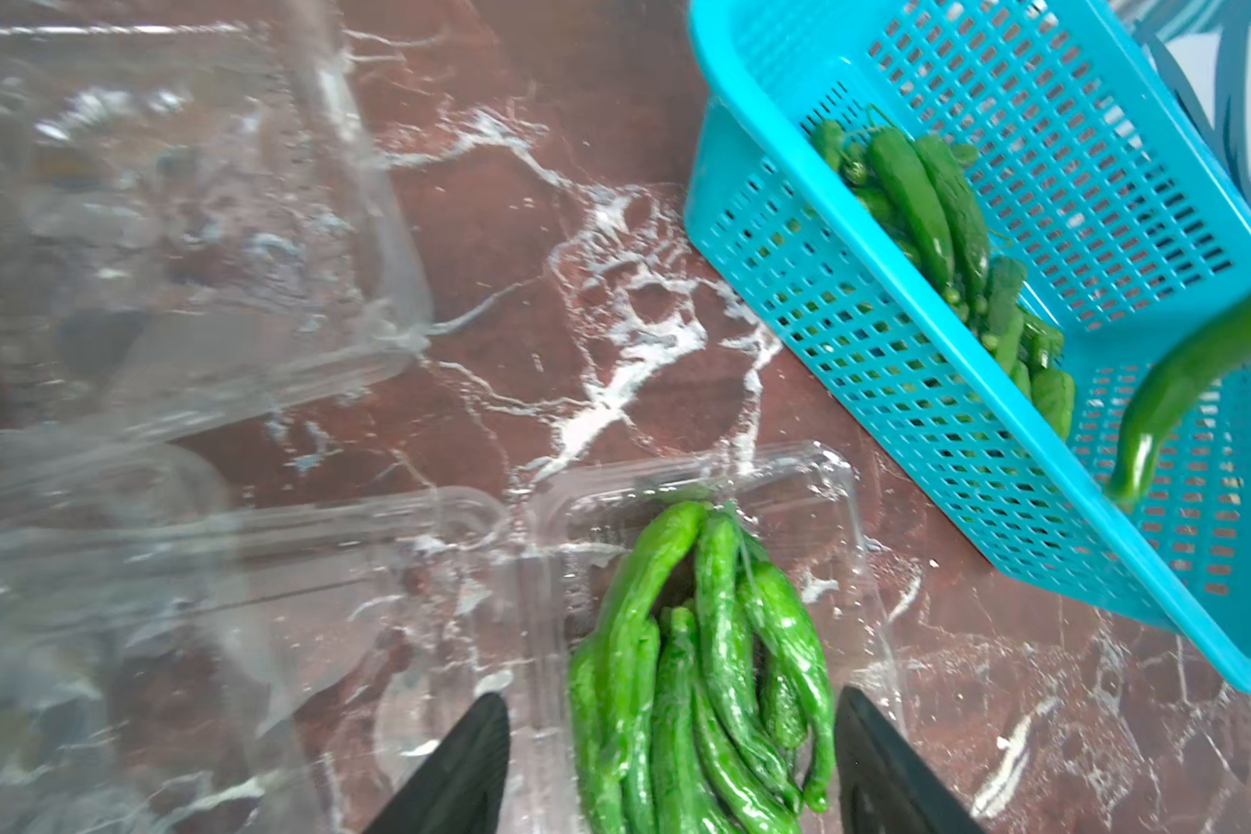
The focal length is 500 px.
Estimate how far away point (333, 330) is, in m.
0.19
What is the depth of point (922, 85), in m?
0.33
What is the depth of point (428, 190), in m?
0.22
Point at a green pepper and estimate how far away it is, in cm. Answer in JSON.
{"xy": [771, 603], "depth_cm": 20.0}
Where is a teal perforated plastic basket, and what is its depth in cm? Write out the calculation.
Position in the image: (1014, 70)
Edges: (876, 437), (1199, 140)
Apparent size = √((1199 - 876)² + (437 - 140)²) = 439 px
True size ≈ 25.3 cm
Distance from the camera = focal length · true size / apparent size = 500 · 25.3 / 439 = 28.8 cm
